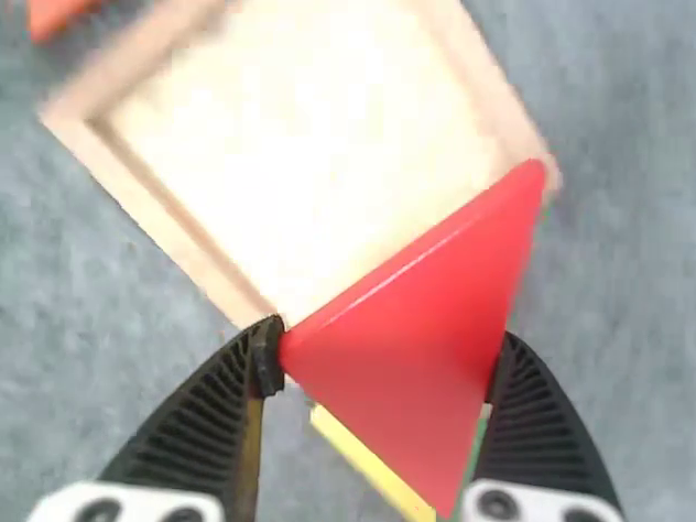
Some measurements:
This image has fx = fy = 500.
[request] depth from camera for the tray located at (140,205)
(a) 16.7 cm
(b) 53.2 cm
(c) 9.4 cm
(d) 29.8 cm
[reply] (a)
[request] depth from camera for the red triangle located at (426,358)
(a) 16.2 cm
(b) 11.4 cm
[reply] (b)
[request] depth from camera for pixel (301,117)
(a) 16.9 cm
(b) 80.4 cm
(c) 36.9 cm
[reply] (a)
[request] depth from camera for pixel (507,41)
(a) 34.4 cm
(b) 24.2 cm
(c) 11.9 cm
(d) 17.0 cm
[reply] (d)
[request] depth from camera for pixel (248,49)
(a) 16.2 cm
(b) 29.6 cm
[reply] (a)
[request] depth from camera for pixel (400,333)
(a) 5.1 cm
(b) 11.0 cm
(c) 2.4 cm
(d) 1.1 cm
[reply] (b)
